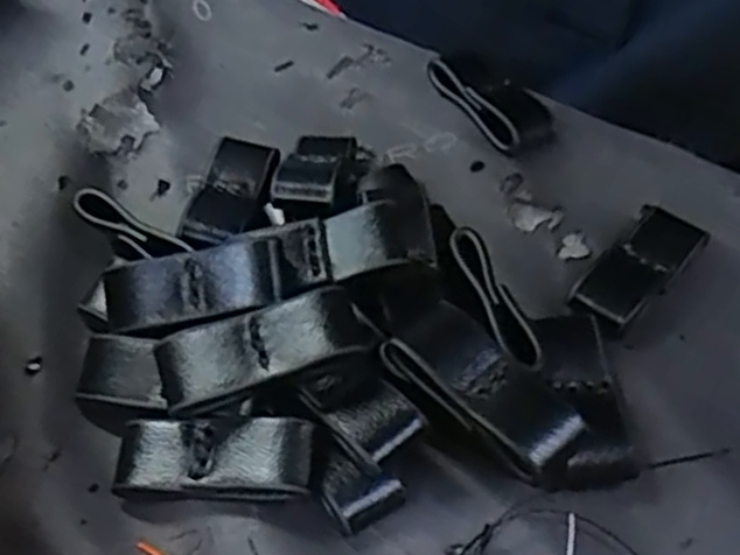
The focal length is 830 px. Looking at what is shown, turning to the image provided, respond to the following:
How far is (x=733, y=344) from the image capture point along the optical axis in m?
0.135

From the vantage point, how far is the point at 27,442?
11.4 cm

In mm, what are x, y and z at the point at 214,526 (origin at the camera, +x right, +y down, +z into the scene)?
(-21, 34, 109)

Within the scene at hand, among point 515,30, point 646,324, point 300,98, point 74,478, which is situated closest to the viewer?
point 74,478

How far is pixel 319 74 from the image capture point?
17.6 cm

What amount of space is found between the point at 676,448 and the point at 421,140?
0.075 m

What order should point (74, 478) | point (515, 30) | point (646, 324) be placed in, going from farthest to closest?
1. point (515, 30)
2. point (646, 324)
3. point (74, 478)

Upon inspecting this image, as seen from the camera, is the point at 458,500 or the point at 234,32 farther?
the point at 234,32

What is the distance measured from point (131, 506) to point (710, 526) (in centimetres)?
8.0

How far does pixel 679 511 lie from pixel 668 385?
0.021 m

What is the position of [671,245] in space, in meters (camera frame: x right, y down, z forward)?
(0.050, -0.005, 0.143)

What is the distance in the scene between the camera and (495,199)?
15.3cm

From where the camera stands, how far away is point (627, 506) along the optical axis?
115mm

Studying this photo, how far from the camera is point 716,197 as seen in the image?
15.6 centimetres

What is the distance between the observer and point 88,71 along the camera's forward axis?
0.164 metres

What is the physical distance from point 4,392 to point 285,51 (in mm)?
96

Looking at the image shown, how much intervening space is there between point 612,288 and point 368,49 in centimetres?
7.7

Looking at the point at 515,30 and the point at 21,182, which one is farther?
the point at 515,30

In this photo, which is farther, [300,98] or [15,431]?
[300,98]

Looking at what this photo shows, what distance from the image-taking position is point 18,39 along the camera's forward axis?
0.177 m

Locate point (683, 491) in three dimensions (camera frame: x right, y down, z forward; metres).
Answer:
(0.044, 0.030, 0.115)

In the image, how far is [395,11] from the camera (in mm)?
250

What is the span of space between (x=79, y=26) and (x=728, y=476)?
0.147 m
